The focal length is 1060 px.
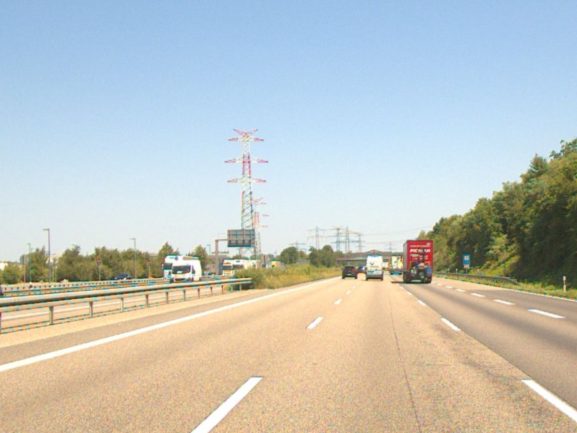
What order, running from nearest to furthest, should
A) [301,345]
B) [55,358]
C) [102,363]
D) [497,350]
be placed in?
[102,363]
[55,358]
[497,350]
[301,345]

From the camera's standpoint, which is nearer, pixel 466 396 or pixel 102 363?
pixel 466 396

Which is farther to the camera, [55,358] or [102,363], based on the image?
[55,358]

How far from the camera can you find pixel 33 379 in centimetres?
1493

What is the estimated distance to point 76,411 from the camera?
1166cm

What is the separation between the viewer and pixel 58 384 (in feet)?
47.2

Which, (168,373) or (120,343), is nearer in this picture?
(168,373)

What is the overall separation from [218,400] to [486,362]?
6.60 metres

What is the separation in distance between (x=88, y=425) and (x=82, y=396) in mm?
2311

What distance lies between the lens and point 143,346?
20993mm

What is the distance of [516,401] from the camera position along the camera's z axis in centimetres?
1229

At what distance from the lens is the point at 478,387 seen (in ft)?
45.3

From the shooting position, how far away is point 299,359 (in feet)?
59.1

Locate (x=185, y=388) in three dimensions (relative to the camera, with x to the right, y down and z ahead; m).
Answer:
(-1.33, 2.11, 13.79)

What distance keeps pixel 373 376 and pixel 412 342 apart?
730 cm

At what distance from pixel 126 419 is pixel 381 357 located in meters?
8.28

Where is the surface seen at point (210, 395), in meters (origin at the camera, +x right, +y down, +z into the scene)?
(-0.95, 2.09, 13.08)

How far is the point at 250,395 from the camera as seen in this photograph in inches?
514

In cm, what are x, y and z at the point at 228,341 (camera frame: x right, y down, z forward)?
(-126, 251, 2251)

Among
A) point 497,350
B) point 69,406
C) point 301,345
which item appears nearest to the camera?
point 69,406

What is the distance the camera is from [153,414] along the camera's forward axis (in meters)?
11.3

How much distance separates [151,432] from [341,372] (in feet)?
20.2

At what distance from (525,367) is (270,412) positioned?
657 cm
